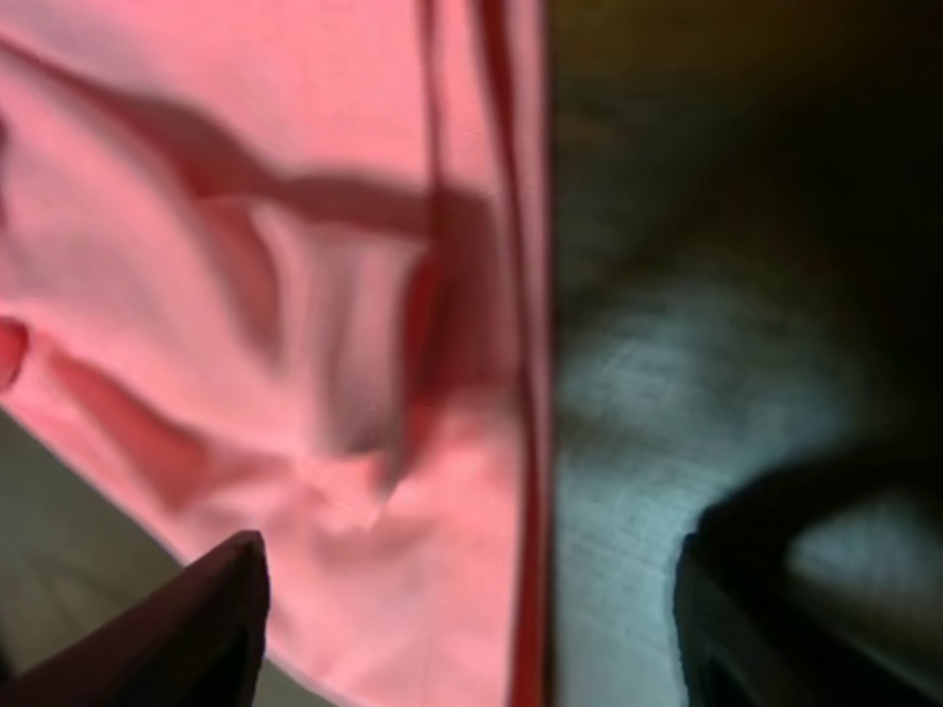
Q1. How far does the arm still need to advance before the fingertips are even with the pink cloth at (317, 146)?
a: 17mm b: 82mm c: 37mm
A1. c

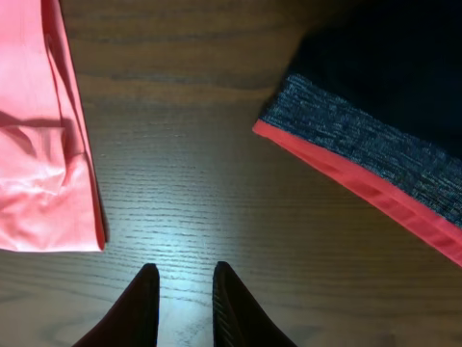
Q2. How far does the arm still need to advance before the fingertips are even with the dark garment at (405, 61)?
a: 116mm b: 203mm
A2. a

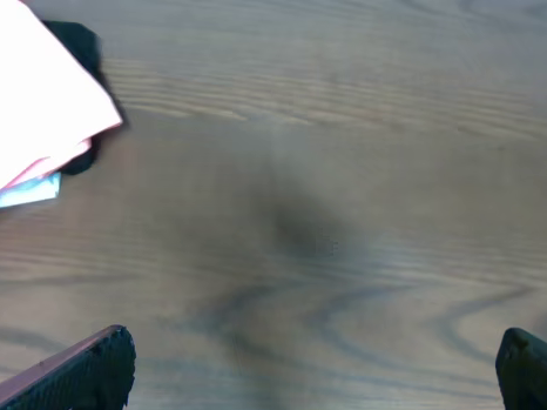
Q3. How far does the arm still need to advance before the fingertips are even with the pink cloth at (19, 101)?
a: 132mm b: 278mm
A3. b

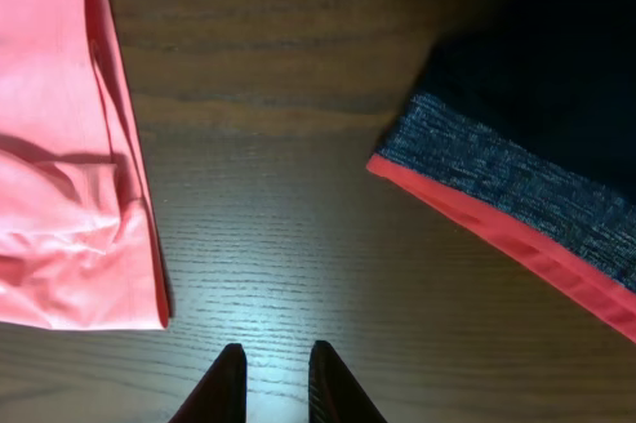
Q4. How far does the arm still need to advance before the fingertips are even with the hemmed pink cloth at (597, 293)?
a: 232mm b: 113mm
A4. b

